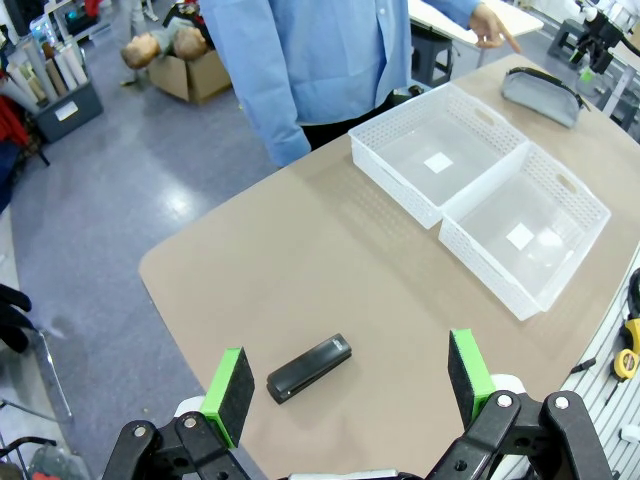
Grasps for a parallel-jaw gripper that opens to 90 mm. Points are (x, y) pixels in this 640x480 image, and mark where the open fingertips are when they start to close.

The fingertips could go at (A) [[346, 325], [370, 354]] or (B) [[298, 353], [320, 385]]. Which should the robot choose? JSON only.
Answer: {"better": "B", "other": "misses"}

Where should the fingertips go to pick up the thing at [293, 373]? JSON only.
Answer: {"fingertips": [[297, 353], [320, 385]]}

